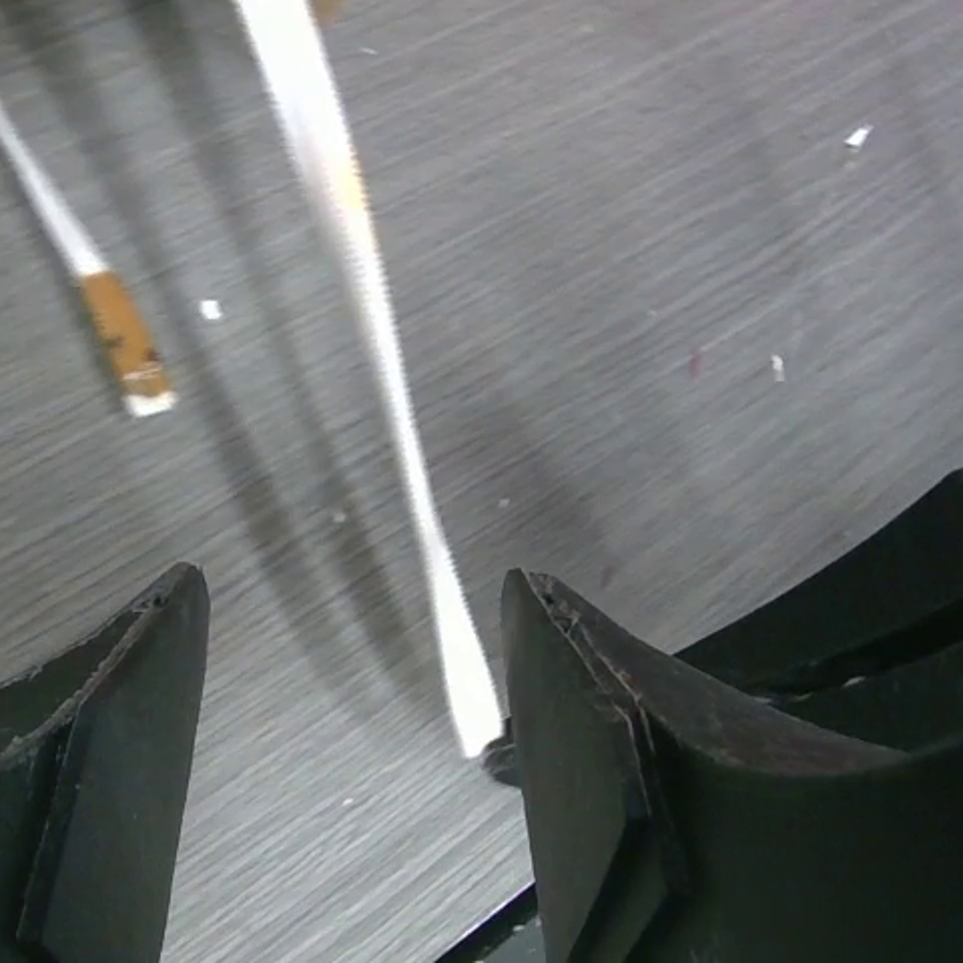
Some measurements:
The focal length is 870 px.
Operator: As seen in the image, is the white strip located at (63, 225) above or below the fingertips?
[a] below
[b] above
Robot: b
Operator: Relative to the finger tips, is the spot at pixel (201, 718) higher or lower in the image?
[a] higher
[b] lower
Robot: b
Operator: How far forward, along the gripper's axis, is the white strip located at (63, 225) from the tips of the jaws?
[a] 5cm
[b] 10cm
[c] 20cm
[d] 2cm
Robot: b
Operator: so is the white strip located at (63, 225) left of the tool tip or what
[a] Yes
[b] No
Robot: a
